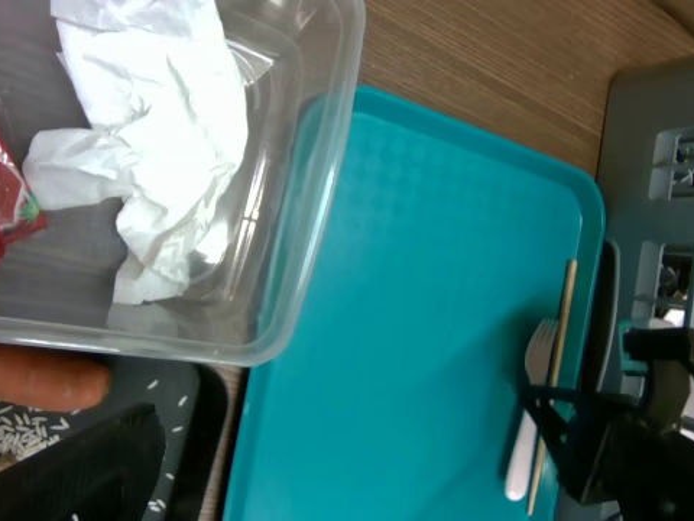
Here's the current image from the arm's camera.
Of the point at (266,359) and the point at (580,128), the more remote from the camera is the point at (580,128).
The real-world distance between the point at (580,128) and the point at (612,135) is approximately 3.4 centimeters.
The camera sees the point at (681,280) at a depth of 36.2 centimeters.
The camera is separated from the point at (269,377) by 31.6 centimeters.
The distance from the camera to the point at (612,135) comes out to 42.7 centimeters.
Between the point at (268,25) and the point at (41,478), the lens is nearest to the point at (41,478).
